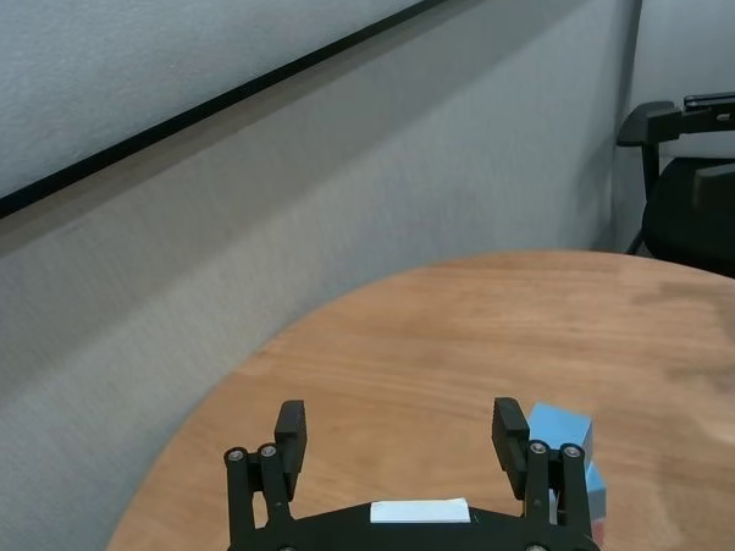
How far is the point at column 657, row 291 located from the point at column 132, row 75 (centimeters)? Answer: about 47.4 centimetres
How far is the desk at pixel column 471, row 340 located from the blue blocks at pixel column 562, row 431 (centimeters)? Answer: about 20.0 centimetres
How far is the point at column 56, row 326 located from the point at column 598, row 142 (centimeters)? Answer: about 121.3 centimetres
